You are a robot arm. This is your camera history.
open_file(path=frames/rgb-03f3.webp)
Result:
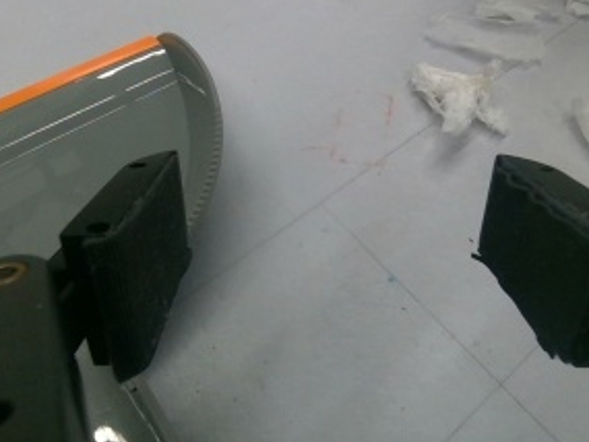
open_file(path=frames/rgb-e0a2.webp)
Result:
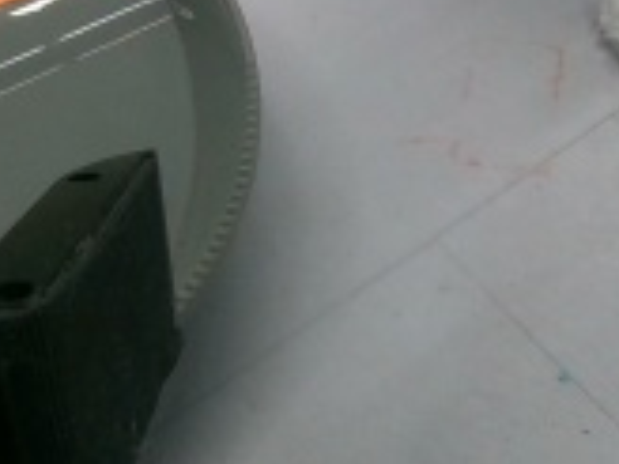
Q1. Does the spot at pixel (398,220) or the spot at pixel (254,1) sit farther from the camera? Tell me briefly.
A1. The spot at pixel (254,1) is further.

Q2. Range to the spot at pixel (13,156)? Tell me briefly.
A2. The spot at pixel (13,156) sits about 205 millimetres away.

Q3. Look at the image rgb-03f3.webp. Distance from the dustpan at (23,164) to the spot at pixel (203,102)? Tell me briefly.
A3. Straight line: 84 millimetres.

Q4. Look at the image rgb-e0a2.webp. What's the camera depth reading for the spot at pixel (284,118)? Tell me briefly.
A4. It's 207 millimetres away.

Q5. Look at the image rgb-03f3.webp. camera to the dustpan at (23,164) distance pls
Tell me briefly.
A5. Approximately 199 millimetres.

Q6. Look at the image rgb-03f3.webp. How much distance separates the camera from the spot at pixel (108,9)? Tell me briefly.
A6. Depth: 253 millimetres.

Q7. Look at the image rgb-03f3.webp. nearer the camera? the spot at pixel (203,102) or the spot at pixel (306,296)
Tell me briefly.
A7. The nearer one is the spot at pixel (306,296).

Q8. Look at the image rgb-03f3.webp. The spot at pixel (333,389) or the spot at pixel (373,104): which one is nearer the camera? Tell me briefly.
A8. That's the spot at pixel (333,389).

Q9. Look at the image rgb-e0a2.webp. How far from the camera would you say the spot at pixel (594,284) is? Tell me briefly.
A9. 173 millimetres, roughly.

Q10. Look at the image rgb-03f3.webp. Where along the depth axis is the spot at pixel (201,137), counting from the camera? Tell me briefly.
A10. The depth is 186 millimetres.

